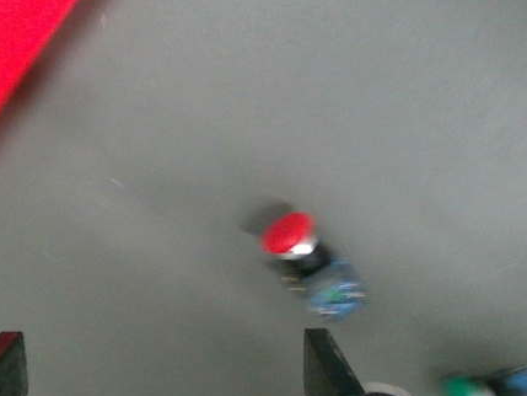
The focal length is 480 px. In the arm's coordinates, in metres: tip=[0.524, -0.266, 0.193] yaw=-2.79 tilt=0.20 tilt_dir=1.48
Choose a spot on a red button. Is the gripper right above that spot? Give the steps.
Red button: pixel (292, 228)
Going straight down, the gripper lands at: (205, 193)
Error right in the picture ~ 0.063 m
Error up in the picture ~ -0.020 m
Picture right, in the arm's axes = (cos(yaw), sin(yaw)) = (cos(-2.79), sin(-2.79)) = (-0.939, -0.344)
Picture up, in the arm's axes = (-sin(yaw), cos(yaw)) = (0.344, -0.939)
Move = error right * picture right + error up * picture up = 0.063 * (-0.939, -0.344) + (-0.020) * (0.344, -0.939) = (-0.066, -0.003) m
Target = tip + move = (0.524, -0.266) + (-0.066, -0.003) = (0.458, -0.269) m
Distance to move = sqrt((-0.066)**2 + (-0.003)**2) = 0.066 m
Lined up (within 0.02 m)? 0.066 >= 0.02, so no
